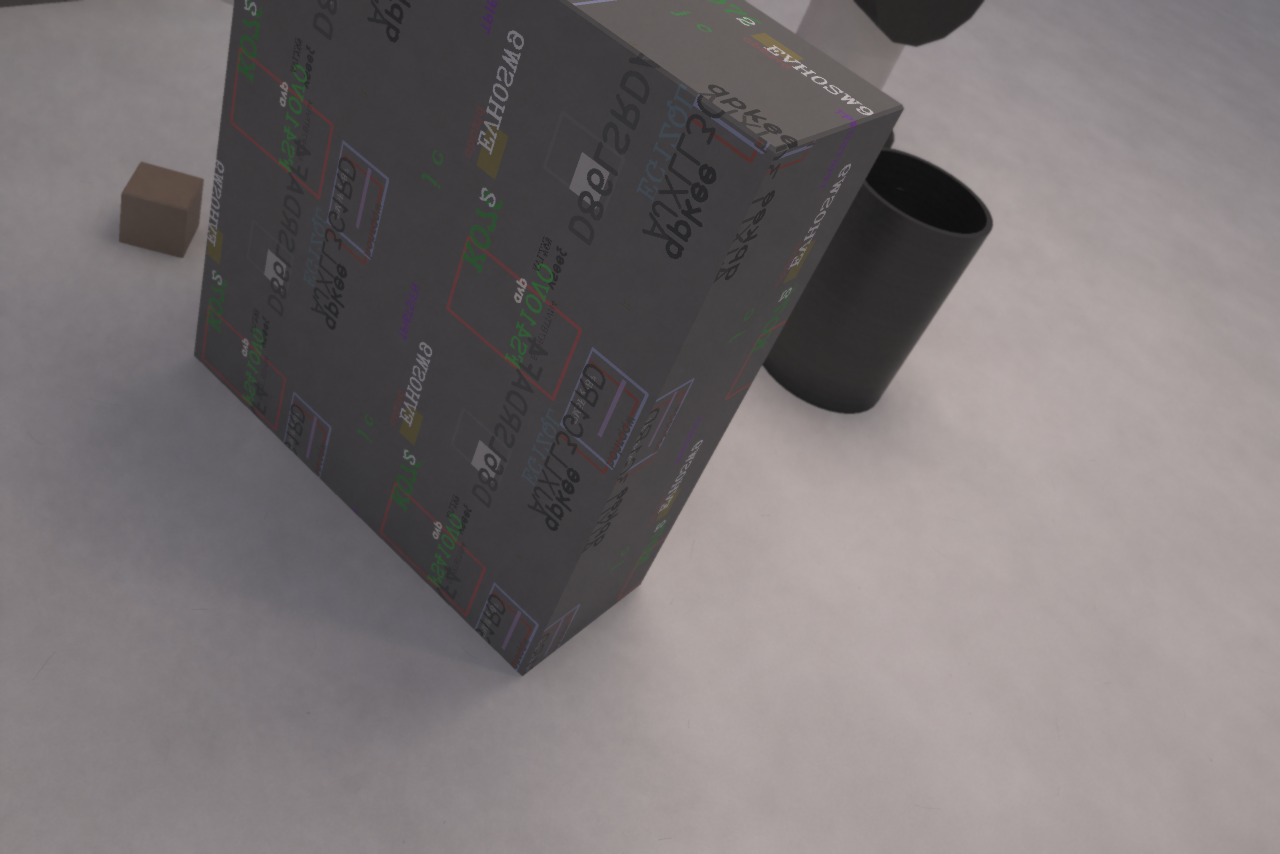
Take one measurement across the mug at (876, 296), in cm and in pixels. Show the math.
Physical span ≈ 12.4 cm
Opposite edges: (816, 406), (946, 171)
Apparent span = sqrt((946 - 816)^2 + (406 - 171)^2) = 269 px
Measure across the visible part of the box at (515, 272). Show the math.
Physical span ≈ 18.3 cm
Opposite edges: (222, 110), (743, 398)
Apparent span = sqrt((743 - 222)^2 + (398 - 110)^2) = 595 px
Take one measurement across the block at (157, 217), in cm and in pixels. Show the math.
Physical span ≈ 3.3 cm
Opposite edges: (149, 249), (170, 170)
Apparent span = sqrt((170 - 149)^2 + (249 - 170)^2) = 82 px
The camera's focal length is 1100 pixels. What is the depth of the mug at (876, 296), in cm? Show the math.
Distance = focal length * physical span / apparent span = 1100 * 12.4 / 269 = 50.7 cm
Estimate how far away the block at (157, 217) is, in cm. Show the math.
Distance = focal length * physical span / apparent span = 1100 * 3.3 / 82 = 44.3 cm
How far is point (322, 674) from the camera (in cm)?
33.1
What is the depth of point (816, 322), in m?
0.50
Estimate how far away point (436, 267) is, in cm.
30.8
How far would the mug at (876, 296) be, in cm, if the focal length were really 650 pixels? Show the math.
Distance = focal length * physical span / apparent span = 650 * 12.4 / 269 = 30.0 cm
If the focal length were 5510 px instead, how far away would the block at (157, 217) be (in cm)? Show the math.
Distance = focal length * physical span / apparent span = 5510 * 3.3 / 82 = 221.7 cm
